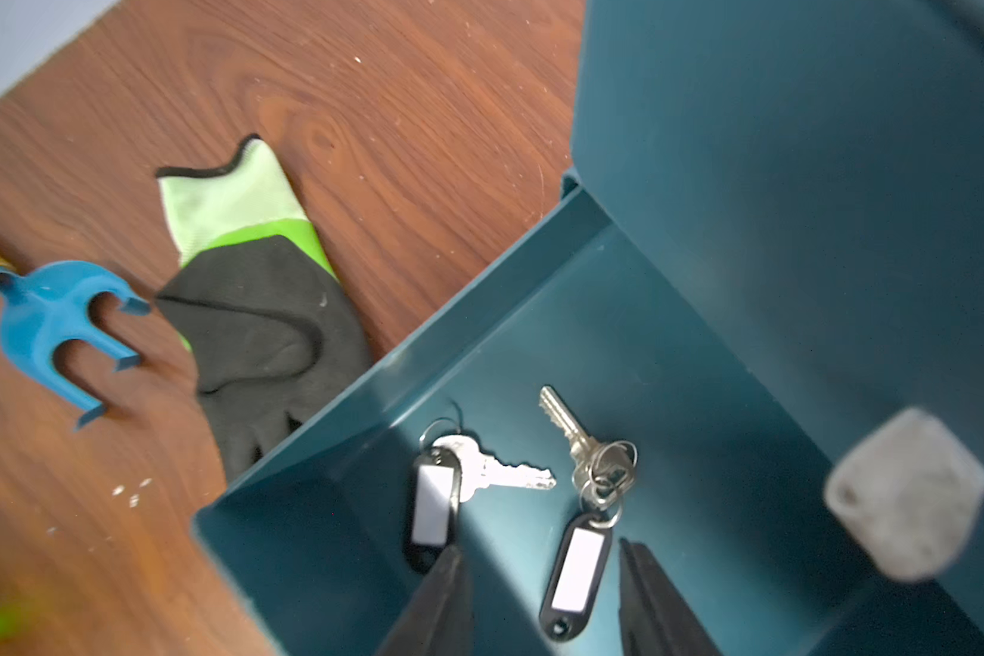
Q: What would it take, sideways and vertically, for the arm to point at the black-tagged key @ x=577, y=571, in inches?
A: right 0.9; down 2.8
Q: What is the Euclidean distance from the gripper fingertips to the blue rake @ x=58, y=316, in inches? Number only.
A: 13.0
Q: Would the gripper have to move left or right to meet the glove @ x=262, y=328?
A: left
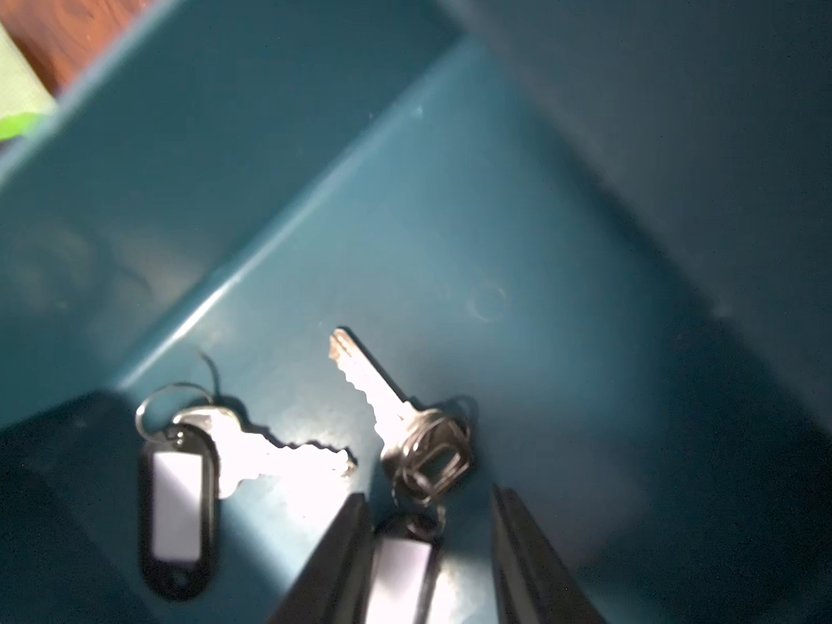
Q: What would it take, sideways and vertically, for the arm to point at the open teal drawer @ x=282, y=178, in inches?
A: left 1.4; up 3.0
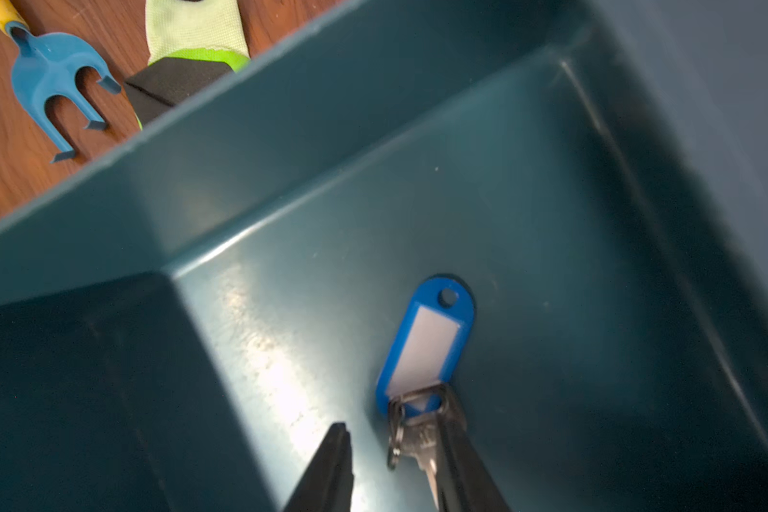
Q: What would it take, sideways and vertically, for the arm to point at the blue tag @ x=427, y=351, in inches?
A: right 0.6; up 0.4
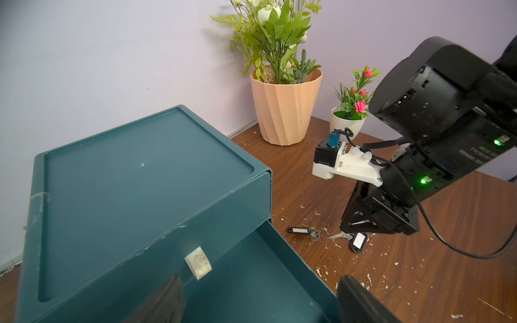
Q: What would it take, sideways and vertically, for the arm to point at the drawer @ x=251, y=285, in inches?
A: left 0.4; down 5.6
